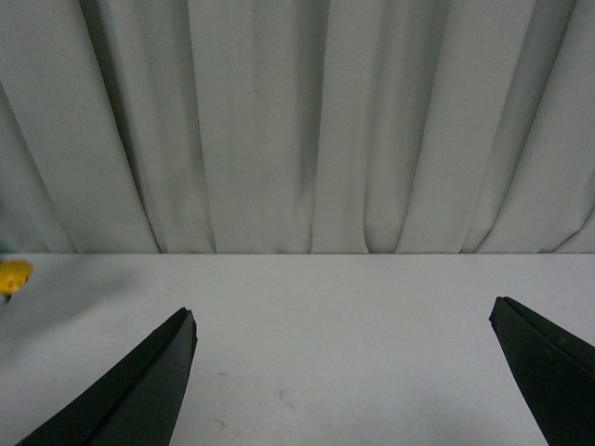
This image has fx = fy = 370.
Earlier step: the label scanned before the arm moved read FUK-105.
What's the range from the camera to the spot at (29,336) (cm)?
43.4
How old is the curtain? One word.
Unknown
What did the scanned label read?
It read FUK-105.
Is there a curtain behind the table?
Yes, there is.
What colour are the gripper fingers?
The gripper fingers are black.
Find the real distance, not the image one, between the spot at (125,207) and the pale curtain seen at (298,121). (Unit: cm)
27.3
